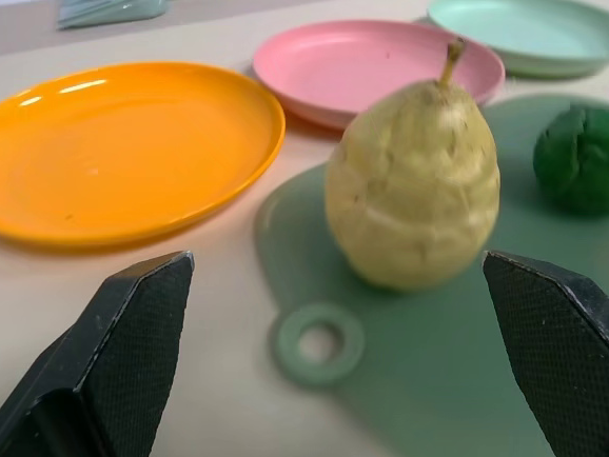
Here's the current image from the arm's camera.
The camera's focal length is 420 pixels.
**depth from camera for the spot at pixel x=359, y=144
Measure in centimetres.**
around 15.1 centimetres

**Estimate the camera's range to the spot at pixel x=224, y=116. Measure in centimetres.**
around 29.4 centimetres

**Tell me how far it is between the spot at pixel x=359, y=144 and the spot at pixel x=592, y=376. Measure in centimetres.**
around 10.5 centimetres

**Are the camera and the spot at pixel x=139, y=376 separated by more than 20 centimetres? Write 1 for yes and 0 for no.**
0

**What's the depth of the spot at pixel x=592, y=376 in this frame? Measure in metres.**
around 0.064 metres

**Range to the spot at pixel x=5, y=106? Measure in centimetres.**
around 27.5 centimetres

